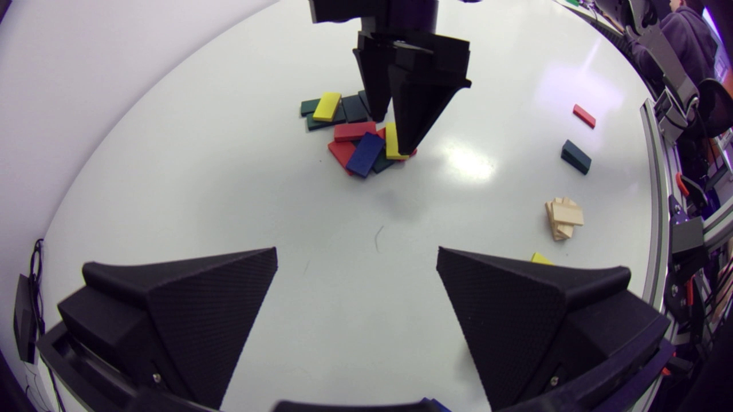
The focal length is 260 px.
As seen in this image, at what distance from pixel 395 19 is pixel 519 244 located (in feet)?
0.69

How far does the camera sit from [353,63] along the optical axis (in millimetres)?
334

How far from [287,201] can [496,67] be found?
1.119 feet

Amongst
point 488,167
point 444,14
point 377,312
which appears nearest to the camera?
point 377,312

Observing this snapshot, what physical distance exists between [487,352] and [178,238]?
28.3 cm

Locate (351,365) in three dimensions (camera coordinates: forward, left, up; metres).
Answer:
(0.163, 0.003, -0.135)

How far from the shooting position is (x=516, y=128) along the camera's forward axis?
256 mm

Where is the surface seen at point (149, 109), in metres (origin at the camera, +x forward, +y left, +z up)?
(0.363, 0.391, 0.149)

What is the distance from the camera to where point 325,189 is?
0.784 ft

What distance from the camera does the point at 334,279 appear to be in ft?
0.65

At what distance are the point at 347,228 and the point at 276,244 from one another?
0.209ft

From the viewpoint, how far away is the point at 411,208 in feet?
0.73

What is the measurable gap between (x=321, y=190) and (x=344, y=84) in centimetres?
15.3

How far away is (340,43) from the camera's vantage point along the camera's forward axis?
367 mm

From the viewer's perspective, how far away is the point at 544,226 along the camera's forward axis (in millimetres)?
198

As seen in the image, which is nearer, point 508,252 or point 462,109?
point 508,252

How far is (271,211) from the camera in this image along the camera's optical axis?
0.766ft

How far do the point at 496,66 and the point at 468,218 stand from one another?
257 millimetres

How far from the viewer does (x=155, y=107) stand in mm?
360

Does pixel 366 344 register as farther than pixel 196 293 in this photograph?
Yes

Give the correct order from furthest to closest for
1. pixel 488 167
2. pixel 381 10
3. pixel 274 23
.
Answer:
1. pixel 274 23
2. pixel 488 167
3. pixel 381 10

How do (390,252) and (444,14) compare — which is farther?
(444,14)

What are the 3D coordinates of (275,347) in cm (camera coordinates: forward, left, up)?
(17.3, 6.4, -12.9)
